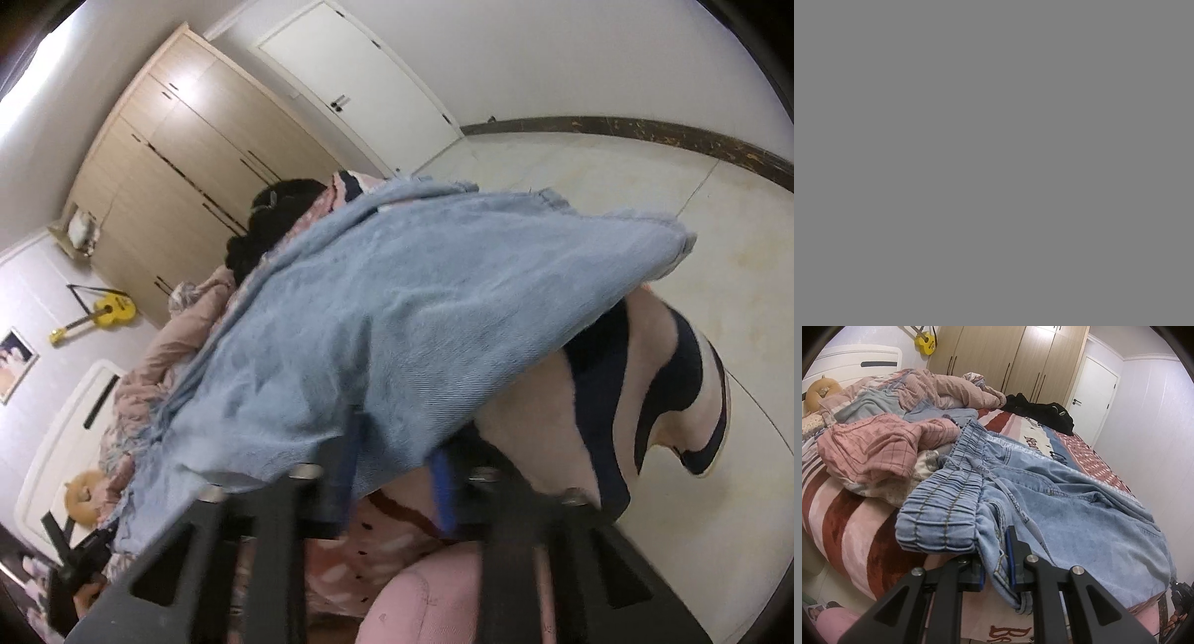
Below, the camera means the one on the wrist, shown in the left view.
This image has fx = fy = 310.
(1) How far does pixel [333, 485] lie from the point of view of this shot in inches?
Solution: 2.9 inches
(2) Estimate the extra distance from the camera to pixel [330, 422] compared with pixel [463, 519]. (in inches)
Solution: 2.5 inches
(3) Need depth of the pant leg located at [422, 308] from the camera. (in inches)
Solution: 4.5 inches
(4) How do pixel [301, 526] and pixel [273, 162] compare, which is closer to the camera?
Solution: Pixel [301, 526]
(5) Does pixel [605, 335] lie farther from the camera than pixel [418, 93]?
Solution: No
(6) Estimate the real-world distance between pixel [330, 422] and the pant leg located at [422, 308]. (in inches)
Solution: 2.5 inches
